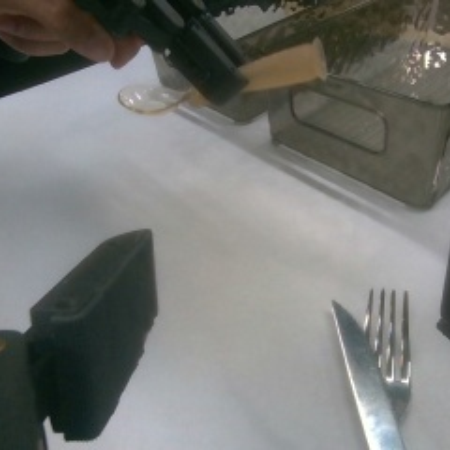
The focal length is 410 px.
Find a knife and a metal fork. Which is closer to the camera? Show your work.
Knife: pixel (374, 407), depth ≈ 17.9 cm
Metal fork: pixel (392, 349), depth ≈ 20.1 cm
Depths: 17.9 < 20.1
Closer: knife
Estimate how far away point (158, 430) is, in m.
0.187
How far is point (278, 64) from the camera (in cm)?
21.1
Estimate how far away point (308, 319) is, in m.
0.221
